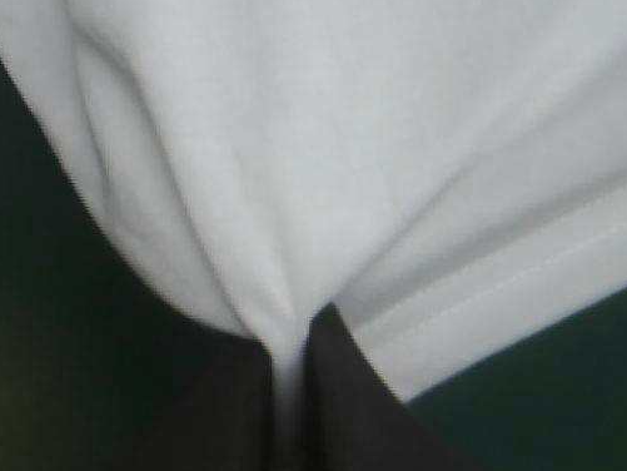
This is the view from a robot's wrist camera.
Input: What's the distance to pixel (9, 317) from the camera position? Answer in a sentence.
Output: The z-distance from the camera to pixel (9, 317) is 21.0 cm.
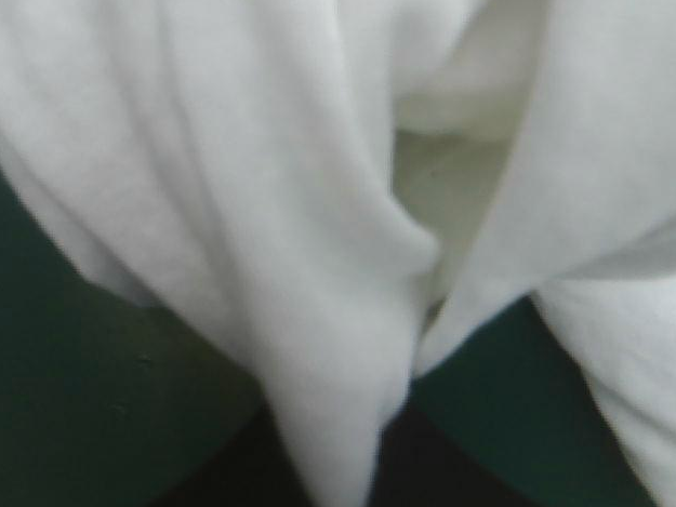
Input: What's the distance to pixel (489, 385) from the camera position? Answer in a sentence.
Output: The z-distance from the camera to pixel (489, 385) is 12.2 cm.
